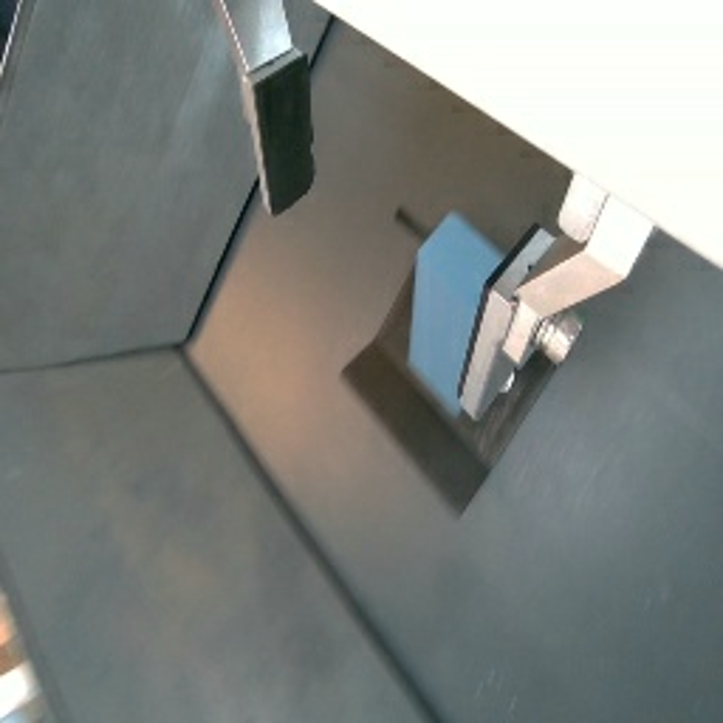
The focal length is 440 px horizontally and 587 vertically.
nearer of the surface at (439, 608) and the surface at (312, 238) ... the surface at (439, 608)
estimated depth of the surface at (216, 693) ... 338 mm
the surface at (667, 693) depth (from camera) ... 280 mm
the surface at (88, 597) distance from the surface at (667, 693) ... 428 mm
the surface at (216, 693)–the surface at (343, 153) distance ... 346 mm
